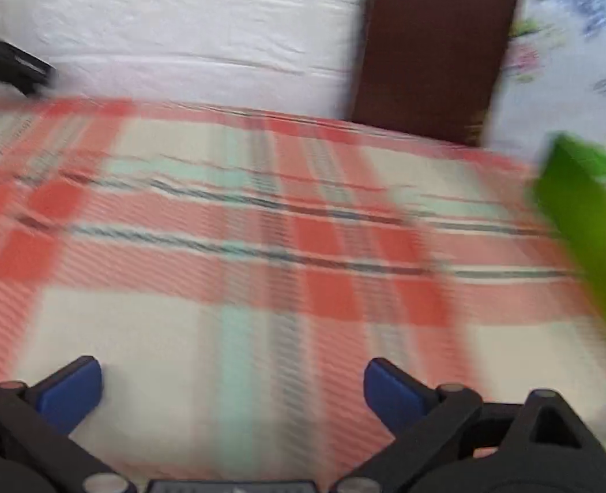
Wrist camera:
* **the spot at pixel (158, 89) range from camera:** 39 centimeters
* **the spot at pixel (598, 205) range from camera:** 25 centimeters
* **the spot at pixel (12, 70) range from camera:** 28 centimeters
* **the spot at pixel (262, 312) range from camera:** 18 centimeters
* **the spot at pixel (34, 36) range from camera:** 33 centimeters
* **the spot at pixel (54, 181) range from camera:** 22 centimeters
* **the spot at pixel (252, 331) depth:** 17 centimeters
